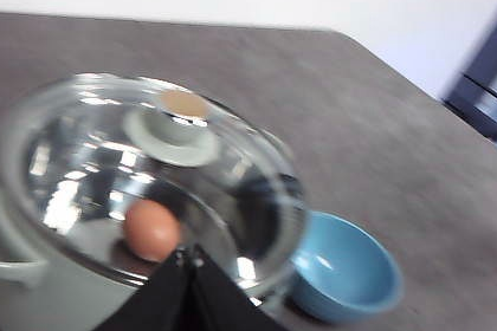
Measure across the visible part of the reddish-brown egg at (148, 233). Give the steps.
Real size ≈ 4.6 cm
Edge pixels: (135, 254), (166, 208)
Size in the image = sqrt((166 - 135)^2 + (254 - 208)^2) = 55 px
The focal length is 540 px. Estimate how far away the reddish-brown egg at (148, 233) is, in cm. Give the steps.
Distance = focal length * real size / size in the image = 540 * 4.6 / 55 = 45.2 cm
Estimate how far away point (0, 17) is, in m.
0.784
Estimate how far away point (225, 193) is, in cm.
49.4
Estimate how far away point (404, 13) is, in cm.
129.0
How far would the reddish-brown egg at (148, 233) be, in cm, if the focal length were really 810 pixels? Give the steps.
Distance = focal length * real size / size in the image = 810 * 4.6 / 55 = 67.7 cm
